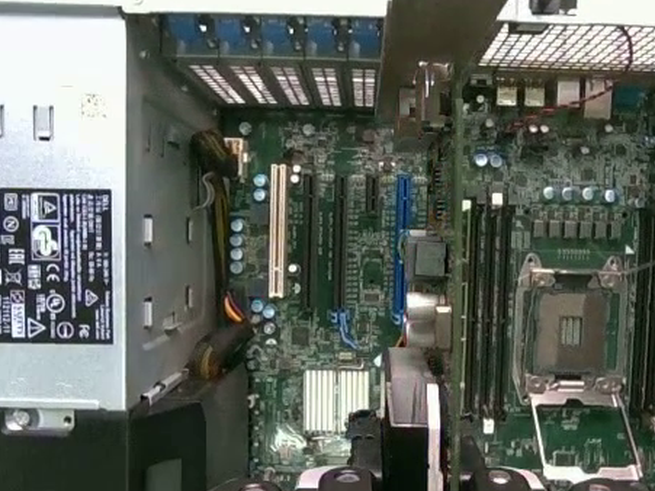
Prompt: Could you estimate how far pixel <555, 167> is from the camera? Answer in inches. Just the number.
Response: 15

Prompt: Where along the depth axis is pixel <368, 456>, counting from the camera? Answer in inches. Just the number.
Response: 5

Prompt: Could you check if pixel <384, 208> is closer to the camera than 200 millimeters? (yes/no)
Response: No

